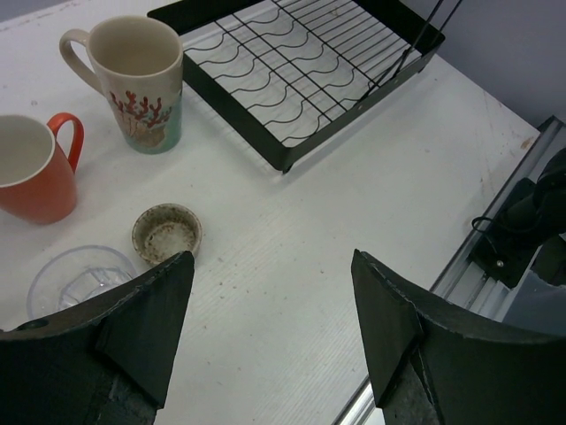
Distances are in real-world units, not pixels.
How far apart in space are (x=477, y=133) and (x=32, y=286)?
2.223 feet

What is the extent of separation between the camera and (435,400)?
2.92 inches

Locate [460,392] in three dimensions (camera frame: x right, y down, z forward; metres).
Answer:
(0.032, 0.034, 0.065)

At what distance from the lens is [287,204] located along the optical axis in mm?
458

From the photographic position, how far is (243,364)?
0.363 m

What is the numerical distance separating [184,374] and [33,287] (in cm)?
18.0

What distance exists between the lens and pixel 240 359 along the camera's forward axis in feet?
1.195

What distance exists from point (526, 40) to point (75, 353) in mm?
792

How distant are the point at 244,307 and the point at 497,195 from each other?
1.420 ft

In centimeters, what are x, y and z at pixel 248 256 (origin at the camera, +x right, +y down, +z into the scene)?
(-4.9, 4.9, 41.6)

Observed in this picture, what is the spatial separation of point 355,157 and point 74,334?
0.484 meters

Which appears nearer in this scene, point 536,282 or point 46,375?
point 46,375

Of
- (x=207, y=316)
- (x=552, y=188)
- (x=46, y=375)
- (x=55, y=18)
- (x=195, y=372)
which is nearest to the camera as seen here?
(x=46, y=375)

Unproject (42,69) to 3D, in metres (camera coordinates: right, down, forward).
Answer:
(-0.343, -0.203, 0.476)

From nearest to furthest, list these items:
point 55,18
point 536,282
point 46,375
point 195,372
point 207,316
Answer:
point 46,375, point 195,372, point 207,316, point 536,282, point 55,18

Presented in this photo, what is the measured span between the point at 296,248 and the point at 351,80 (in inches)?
12.10

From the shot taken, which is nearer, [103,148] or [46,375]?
[46,375]

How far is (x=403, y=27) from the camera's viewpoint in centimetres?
63.1

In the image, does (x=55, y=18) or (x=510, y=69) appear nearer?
(x=55, y=18)

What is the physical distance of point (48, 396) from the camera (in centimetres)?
6.1

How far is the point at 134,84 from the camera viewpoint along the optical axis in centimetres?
33.8

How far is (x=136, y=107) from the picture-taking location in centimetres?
36.8

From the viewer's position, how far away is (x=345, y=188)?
48.8 cm
